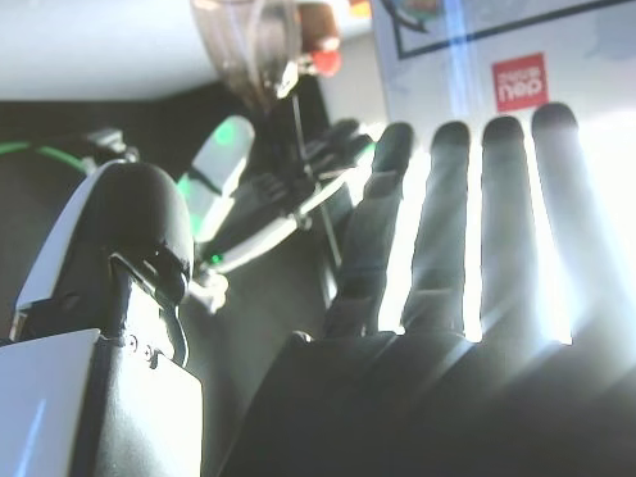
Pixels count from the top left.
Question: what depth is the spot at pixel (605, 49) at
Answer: 17.8 cm

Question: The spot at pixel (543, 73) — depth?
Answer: 19.4 cm

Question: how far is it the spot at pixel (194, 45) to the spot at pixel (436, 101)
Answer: 42.9 cm

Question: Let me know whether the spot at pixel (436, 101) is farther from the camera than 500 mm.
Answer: no

